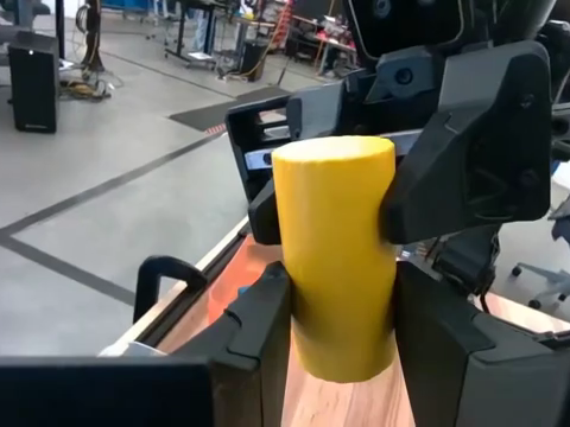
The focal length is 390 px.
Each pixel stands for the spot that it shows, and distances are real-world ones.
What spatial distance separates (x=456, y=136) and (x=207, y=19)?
20.852 ft

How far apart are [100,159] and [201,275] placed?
2635mm

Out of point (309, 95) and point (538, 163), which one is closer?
point (538, 163)

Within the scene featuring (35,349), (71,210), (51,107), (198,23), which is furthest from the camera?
(198,23)

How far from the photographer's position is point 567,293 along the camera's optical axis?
2189 millimetres

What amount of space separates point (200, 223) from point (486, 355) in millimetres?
2378

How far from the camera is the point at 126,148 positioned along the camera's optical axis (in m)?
3.082

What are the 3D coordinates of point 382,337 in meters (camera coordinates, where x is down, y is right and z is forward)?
(0.032, 0.026, 0.099)

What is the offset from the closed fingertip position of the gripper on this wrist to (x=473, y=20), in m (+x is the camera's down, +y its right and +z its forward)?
(-0.096, 0.058, 0.038)

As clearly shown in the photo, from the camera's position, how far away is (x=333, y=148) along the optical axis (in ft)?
0.291

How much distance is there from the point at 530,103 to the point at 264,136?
0.118 meters

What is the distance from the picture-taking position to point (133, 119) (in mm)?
3677

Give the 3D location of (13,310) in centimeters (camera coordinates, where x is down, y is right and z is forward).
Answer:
(38.1, -106.3, 155.4)

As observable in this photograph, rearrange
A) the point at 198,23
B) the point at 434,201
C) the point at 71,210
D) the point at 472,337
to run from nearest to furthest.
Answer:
the point at 472,337, the point at 434,201, the point at 71,210, the point at 198,23

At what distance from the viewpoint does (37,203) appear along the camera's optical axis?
2.223 m

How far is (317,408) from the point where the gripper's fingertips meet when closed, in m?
0.400

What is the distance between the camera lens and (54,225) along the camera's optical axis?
81.37 inches

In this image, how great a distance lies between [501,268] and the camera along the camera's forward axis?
247.4 centimetres

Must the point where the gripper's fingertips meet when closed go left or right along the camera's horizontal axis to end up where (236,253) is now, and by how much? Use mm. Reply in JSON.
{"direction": "left", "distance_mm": 88}

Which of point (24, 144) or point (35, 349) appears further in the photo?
point (24, 144)

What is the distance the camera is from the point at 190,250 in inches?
83.30

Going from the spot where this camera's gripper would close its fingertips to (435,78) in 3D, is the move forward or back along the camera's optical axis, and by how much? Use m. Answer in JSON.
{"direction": "forward", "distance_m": 0.039}

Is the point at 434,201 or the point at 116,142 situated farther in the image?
the point at 116,142

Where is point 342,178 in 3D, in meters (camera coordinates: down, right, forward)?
(-0.007, 0.012, 0.081)

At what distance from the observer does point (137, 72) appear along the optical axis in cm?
495.1

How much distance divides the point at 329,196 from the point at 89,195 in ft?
8.581
